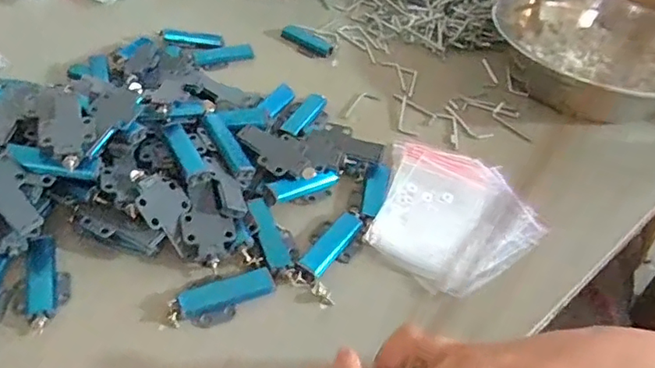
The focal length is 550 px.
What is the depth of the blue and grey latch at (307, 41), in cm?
71.5
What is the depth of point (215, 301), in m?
0.42
